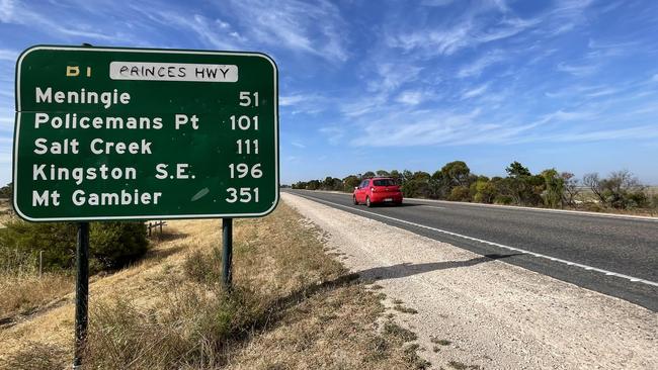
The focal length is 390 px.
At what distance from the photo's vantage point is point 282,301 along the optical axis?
16.0 ft

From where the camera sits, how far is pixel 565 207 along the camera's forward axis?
20.8m

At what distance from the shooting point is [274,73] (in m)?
4.42

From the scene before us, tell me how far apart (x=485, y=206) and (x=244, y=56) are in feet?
62.9

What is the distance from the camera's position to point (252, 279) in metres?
6.46

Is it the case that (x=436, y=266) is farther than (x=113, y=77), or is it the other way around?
(x=436, y=266)

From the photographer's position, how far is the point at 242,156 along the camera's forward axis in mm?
4312

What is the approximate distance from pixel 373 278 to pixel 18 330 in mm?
6676

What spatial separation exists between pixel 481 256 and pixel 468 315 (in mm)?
3420

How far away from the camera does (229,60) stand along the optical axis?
4305 mm

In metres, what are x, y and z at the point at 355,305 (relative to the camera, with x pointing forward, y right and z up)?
(4.54, 0.31, -1.40)

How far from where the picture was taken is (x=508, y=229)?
1075 cm

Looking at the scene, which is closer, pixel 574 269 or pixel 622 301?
pixel 622 301

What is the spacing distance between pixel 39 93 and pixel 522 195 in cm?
2742

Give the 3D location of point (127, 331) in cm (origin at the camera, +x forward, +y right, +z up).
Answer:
(340, -176, -127)

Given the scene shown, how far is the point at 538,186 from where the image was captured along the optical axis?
26.2 meters

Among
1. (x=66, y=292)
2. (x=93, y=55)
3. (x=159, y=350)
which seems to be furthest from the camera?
(x=66, y=292)

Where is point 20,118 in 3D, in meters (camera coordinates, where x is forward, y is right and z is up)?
(3.69, -2.91, 0.63)

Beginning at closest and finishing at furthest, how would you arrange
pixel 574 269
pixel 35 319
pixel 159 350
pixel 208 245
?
1. pixel 159 350
2. pixel 574 269
3. pixel 35 319
4. pixel 208 245

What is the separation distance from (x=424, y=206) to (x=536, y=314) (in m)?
17.4

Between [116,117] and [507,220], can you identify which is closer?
[116,117]

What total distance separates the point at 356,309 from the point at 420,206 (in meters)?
17.5

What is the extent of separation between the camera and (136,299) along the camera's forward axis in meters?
7.06
